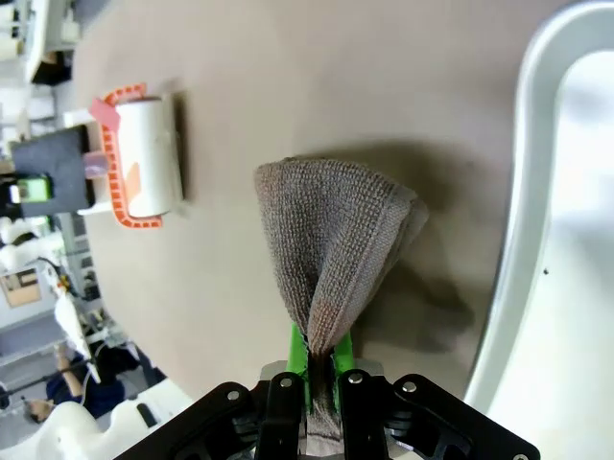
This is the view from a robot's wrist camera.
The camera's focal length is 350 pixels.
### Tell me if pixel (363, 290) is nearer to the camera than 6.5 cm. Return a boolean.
False

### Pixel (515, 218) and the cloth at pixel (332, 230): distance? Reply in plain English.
Measured in 3D, the distance from pixel (515, 218) to the cloth at pixel (332, 230) is 8.0 cm.

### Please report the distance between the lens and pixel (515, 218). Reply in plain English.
In camera coordinates, pixel (515, 218) has a depth of 12.9 cm.

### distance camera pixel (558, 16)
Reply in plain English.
Pixel (558, 16) lies at roughly 8.9 cm from the camera.

